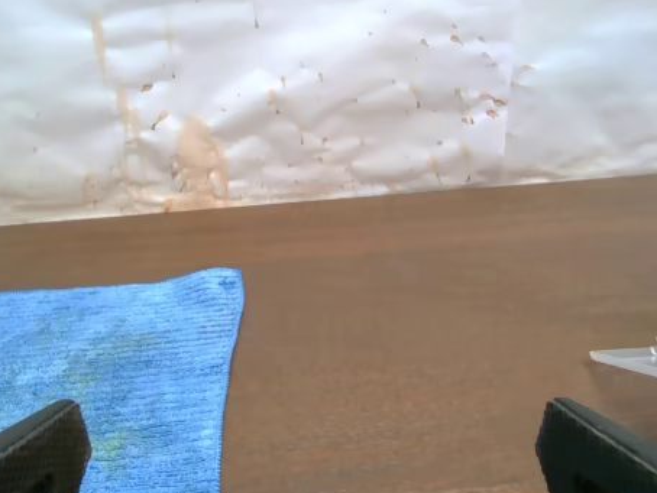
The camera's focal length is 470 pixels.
### L/R offset to the cloth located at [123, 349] from the tips? (Unit: centimeters)
Left: 15.8 cm

### From the fingertips, how far forward (along the gripper axis) is the cloth? (Unit: centimeters)
22.3 cm

